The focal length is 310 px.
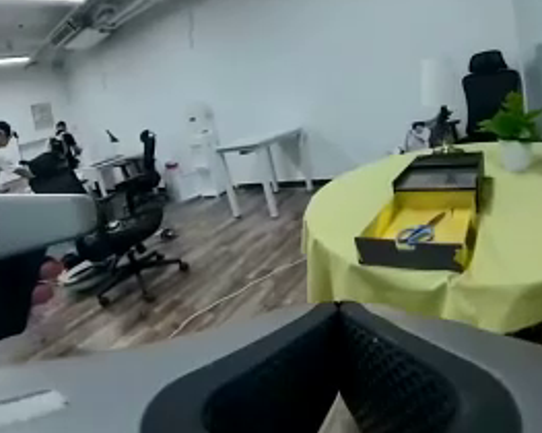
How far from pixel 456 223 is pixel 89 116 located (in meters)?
7.111

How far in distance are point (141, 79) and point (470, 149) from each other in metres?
5.044

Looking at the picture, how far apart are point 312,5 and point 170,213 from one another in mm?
3040

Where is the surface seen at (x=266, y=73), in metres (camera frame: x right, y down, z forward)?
(-0.095, -1.666, 3.432)

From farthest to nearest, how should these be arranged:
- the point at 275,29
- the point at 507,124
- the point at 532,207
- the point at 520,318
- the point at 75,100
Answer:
the point at 75,100 → the point at 275,29 → the point at 507,124 → the point at 532,207 → the point at 520,318

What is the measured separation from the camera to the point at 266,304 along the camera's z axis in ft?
5.873

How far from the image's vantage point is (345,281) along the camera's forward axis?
621 mm

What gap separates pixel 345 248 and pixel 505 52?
2.711 m

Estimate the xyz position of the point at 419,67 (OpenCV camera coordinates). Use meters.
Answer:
(1.385, -1.391, 2.478)

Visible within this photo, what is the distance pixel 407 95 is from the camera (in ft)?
8.753

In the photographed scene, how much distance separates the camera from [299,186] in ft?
12.536

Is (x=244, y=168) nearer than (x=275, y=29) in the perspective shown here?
No

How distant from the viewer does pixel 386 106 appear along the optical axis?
111.66 inches

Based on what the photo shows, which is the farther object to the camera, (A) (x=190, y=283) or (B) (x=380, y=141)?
(B) (x=380, y=141)

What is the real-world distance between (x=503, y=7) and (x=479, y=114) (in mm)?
1036

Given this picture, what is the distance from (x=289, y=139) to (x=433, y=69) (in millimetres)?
2811

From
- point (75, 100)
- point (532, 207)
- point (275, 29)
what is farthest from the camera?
point (75, 100)

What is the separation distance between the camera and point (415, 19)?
2300 mm

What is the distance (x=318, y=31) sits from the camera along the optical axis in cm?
288.6

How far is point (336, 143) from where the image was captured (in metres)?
3.317

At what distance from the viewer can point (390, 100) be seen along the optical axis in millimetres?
2780

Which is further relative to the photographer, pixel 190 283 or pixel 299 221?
pixel 299 221

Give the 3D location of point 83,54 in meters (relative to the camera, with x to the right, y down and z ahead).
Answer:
(-3.949, -3.004, 5.500)
